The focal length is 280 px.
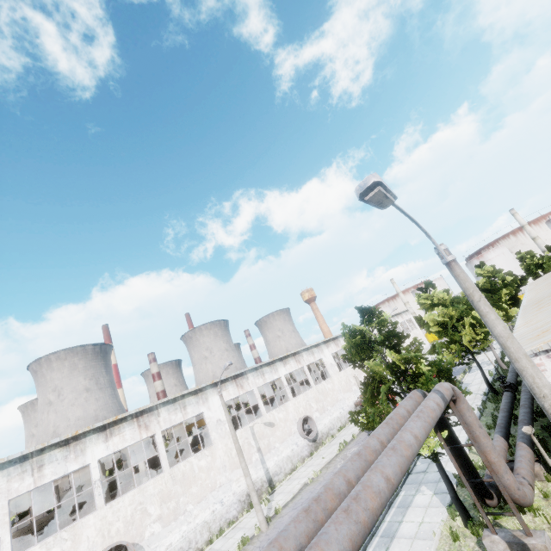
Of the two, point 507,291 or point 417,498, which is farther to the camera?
point 507,291

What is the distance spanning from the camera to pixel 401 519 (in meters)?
12.8

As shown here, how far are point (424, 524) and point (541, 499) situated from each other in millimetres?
4486

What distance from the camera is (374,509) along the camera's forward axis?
5.05 metres

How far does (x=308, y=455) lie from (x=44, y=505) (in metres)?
30.7

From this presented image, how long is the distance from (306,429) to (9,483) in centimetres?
2256

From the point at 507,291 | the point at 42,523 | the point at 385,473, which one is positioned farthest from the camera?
the point at 507,291

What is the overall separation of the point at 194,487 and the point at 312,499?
1907 cm

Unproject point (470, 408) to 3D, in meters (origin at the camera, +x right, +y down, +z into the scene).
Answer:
(7.06, 4.82, 9.98)

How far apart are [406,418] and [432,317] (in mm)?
16786

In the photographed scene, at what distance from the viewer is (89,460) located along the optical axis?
17.4m

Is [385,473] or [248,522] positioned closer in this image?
[385,473]

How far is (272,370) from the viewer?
1184 inches

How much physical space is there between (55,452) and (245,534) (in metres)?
13.0

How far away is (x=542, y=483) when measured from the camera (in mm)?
11148

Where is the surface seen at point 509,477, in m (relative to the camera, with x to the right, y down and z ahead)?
(7.81, 6.74, 9.20)

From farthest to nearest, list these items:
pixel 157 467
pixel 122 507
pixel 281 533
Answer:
pixel 157 467 > pixel 122 507 > pixel 281 533

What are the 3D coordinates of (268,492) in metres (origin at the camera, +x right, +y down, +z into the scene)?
(-0.60, 17.94, 22.73)

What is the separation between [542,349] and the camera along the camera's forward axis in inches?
385

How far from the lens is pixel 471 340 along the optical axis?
22.0 m

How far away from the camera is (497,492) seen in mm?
10133

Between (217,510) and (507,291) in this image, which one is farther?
(507,291)

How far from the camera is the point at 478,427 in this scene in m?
9.73
